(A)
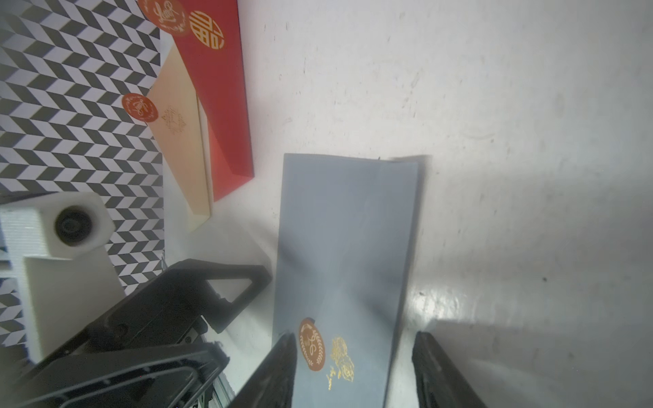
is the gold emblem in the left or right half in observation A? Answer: Left
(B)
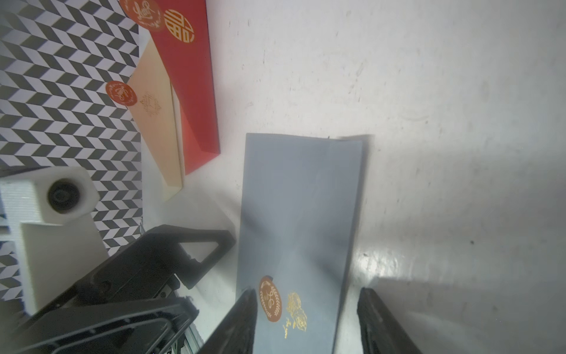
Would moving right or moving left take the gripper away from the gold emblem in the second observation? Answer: Right
